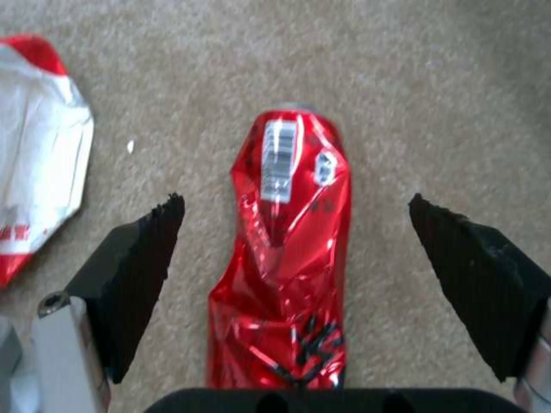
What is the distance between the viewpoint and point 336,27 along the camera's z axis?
0.231 m

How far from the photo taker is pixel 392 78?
0.715 ft

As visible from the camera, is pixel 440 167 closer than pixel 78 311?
No

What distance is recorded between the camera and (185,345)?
0.175 m

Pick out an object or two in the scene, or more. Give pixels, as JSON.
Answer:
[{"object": "crushed red can", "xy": [290, 246]}]

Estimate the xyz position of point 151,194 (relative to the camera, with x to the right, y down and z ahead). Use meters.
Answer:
(-0.089, -0.006, 0.197)

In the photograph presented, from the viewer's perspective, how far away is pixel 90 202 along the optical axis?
0.198m

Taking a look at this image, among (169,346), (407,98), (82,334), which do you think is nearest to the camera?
(82,334)

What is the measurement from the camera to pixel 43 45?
201 mm

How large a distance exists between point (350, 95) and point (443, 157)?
0.249ft

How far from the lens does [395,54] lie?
0.223 meters

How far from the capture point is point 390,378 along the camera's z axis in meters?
0.172

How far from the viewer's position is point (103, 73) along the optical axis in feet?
0.732

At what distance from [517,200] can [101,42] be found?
0.334m

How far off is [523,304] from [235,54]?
0.214 m

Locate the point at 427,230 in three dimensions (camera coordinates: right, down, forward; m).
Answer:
(0.060, 0.008, 0.112)

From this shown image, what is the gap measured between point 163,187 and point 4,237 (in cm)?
9.3

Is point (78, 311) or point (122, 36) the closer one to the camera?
point (78, 311)
